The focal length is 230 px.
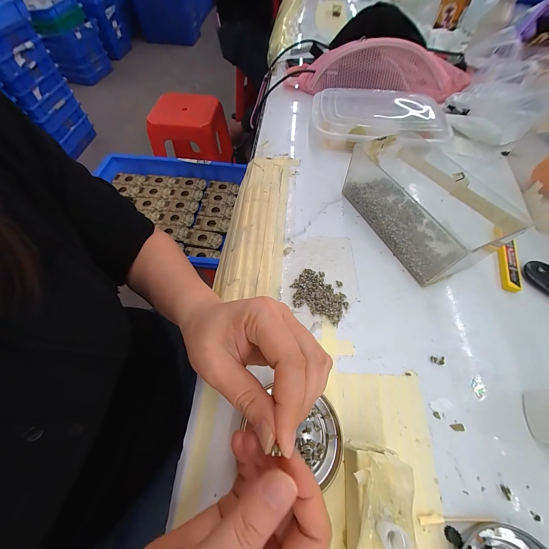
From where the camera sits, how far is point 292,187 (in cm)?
35.1

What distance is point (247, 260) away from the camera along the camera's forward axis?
0.275 meters

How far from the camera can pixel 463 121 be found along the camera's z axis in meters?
0.428

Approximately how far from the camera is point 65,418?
16.2 centimetres

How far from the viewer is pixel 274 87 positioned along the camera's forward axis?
1.619 feet

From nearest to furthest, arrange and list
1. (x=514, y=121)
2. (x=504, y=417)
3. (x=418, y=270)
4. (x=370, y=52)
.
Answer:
1. (x=504, y=417)
2. (x=418, y=270)
3. (x=514, y=121)
4. (x=370, y=52)

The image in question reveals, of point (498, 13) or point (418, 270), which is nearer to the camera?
point (418, 270)

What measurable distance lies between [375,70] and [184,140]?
855 millimetres

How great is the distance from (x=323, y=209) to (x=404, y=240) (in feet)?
0.366

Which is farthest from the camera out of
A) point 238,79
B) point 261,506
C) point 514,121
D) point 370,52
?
point 238,79

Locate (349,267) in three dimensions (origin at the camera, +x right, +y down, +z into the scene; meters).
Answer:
(0.091, -0.009, 0.283)

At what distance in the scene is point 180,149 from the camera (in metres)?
1.097

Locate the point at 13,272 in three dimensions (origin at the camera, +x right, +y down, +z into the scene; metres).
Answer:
(-0.147, -0.001, 0.132)

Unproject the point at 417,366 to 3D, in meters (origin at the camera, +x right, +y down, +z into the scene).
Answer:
(0.137, 0.088, 0.224)

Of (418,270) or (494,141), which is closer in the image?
(418,270)

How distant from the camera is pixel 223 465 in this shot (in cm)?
17.5

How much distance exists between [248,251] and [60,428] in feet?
0.698

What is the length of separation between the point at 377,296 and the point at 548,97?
0.393 metres

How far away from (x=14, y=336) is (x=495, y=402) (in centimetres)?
37.0

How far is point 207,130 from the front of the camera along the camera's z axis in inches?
38.00

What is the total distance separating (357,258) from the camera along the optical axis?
0.947ft

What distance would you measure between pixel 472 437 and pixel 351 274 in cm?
17.5

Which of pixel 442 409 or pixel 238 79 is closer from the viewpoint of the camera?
pixel 442 409
